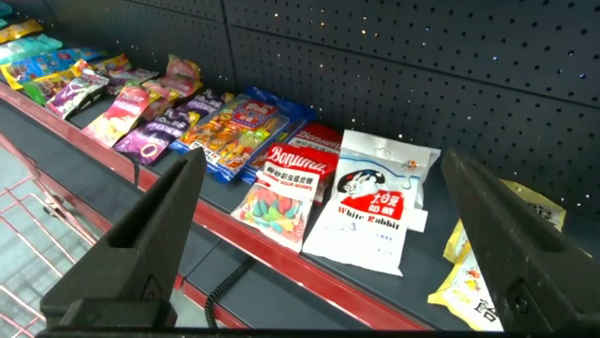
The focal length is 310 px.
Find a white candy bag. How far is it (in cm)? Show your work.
Location: (371, 210)
Opposite edges: (332, 190), (426, 216)
Size in pixels = √((426 - 332)² + (216 - 190)²) = 98 px
Actual size ≈ 14.1 cm
Distance from the camera = focal length × actual size / size in pixels = 310 × 14.1 / 98 = 44.6 cm
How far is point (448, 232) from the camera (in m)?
0.454
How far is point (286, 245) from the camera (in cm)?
43.7
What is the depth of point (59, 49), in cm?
93.9
